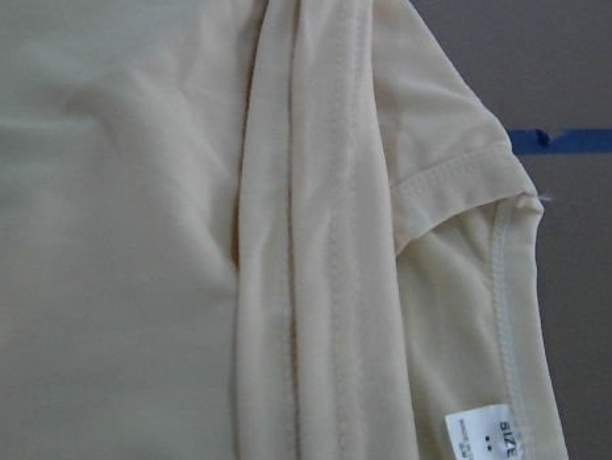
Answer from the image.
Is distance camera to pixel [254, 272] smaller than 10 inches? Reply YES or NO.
YES
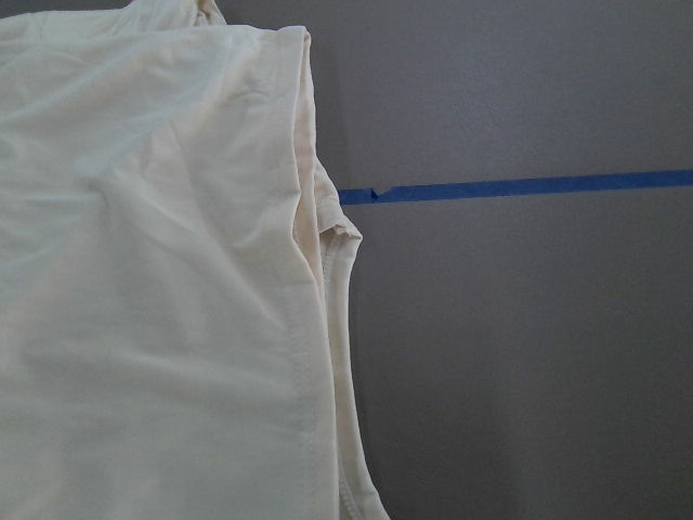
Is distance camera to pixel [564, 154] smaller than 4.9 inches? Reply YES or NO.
NO
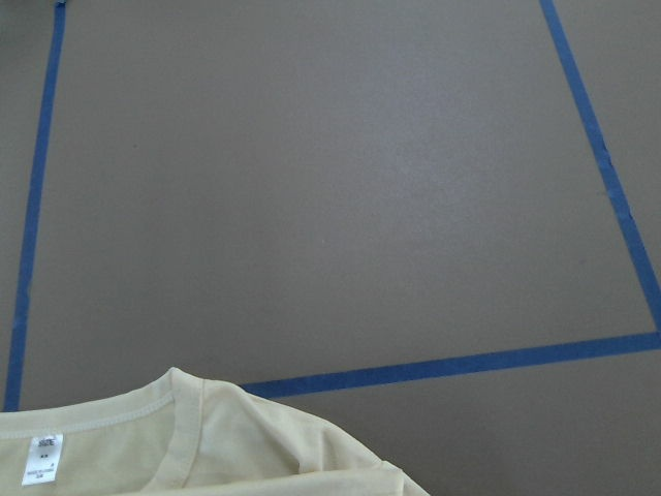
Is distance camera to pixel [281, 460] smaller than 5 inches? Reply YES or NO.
NO
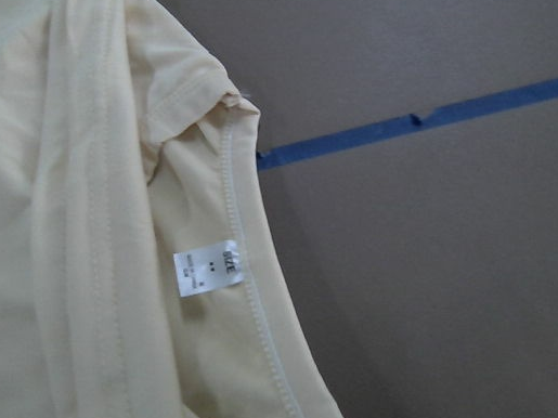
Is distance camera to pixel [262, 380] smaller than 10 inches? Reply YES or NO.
YES
